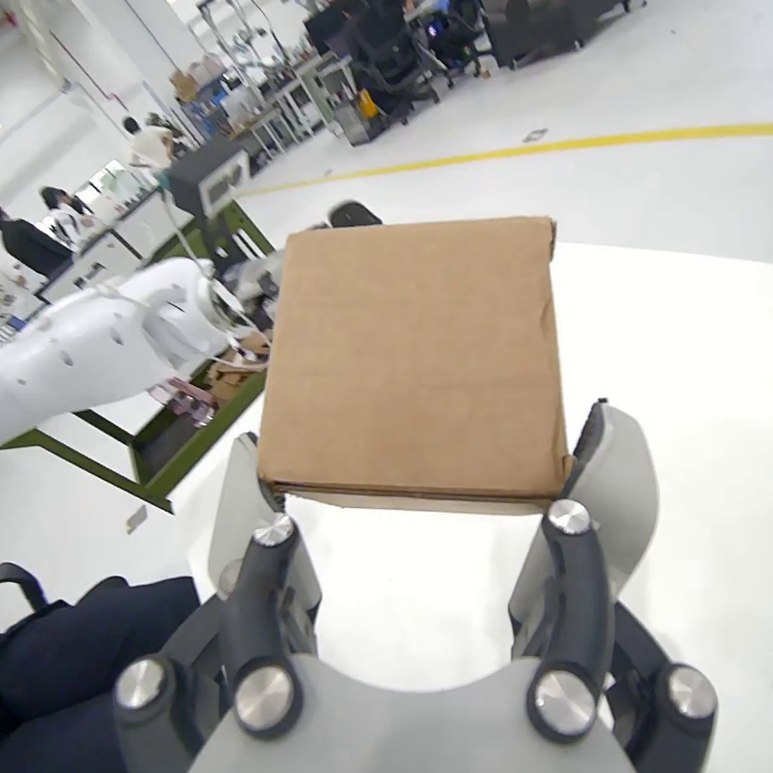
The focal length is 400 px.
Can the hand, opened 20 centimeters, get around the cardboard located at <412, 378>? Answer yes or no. yes
